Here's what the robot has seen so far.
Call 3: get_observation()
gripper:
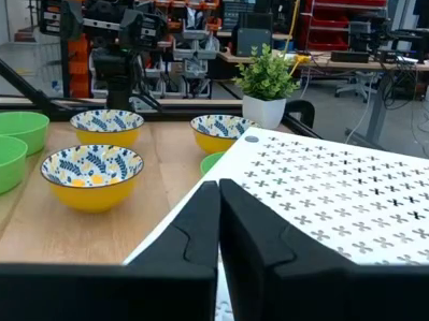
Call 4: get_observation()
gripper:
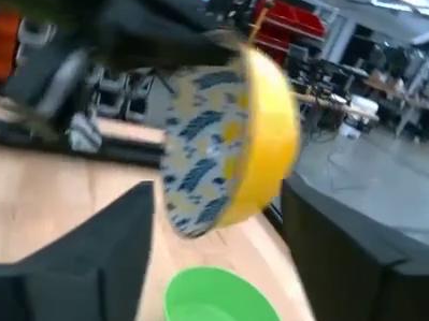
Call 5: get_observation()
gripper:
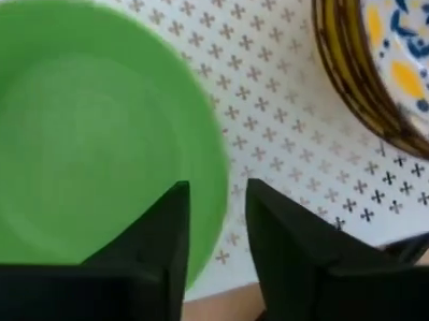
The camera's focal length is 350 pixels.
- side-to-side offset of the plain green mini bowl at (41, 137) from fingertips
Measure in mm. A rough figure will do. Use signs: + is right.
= -68
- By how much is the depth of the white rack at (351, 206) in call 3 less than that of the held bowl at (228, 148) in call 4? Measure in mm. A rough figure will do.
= 63
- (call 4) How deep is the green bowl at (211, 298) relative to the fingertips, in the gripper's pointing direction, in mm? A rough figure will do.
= 198
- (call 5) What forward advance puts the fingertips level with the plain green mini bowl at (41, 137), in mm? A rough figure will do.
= 38
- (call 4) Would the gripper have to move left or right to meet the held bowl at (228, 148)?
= right
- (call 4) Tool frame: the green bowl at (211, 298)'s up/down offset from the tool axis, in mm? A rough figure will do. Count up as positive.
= -248
